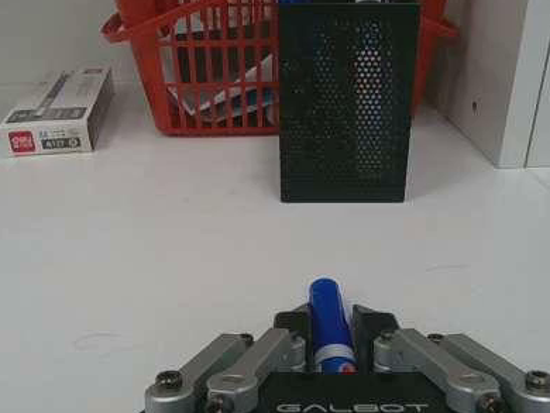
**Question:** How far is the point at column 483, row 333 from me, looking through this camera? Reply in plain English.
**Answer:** About 218 mm from the camera.

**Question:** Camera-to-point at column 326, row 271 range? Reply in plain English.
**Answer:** Estimated at 258 mm.

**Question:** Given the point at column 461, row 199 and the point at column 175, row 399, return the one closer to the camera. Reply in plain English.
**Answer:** Looks like the point at column 175, row 399.

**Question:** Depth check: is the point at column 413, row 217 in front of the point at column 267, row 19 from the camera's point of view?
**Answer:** Yes.

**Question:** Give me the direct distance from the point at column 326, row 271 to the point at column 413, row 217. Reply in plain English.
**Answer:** Around 72 mm.

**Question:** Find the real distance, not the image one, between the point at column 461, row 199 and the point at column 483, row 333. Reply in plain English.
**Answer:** Roughly 117 mm in a straight line.

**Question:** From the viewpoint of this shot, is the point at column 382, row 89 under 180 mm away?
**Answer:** No.

